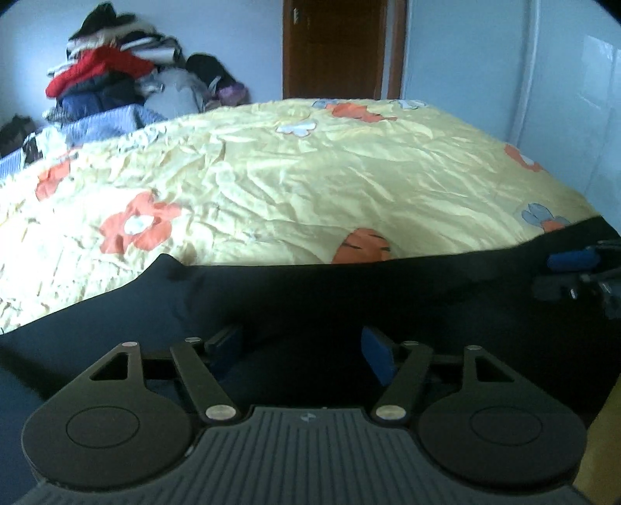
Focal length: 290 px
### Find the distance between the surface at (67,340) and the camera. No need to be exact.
About 12 cm.

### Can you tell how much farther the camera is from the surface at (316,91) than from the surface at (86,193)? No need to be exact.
Depth difference is 186 cm.

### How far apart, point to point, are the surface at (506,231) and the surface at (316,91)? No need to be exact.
~239 cm

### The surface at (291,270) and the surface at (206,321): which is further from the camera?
The more distant is the surface at (291,270).

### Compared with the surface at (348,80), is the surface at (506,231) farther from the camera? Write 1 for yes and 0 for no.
0

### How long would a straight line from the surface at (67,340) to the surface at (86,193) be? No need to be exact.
I get 26 cm.

